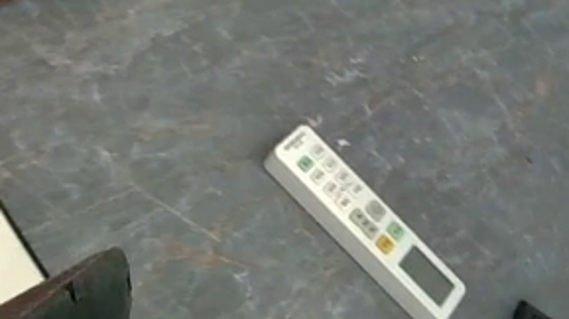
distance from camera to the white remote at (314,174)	473 millimeters
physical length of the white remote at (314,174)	147 millimeters
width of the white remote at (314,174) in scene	37 millimeters
